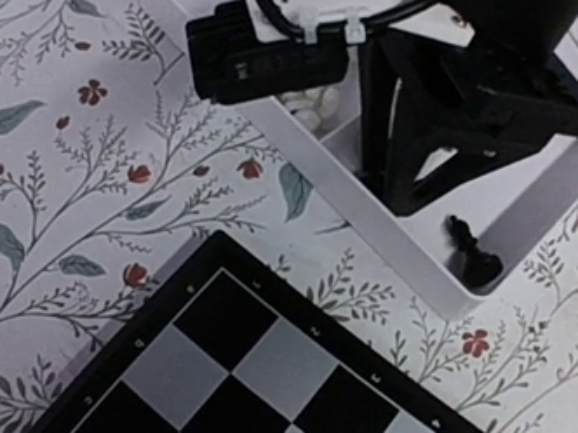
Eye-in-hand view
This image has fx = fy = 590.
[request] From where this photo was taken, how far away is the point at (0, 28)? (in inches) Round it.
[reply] Roughly 13 inches from the viewpoint.
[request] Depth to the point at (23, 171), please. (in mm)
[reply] I'd estimate 284 millimeters.
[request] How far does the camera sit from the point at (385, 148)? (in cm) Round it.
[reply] Approximately 27 centimeters.
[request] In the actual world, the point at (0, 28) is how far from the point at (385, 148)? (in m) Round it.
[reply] It comes to 0.24 meters.
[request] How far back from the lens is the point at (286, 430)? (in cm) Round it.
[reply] 22 centimeters or so.
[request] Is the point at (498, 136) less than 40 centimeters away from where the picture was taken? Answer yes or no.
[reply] yes
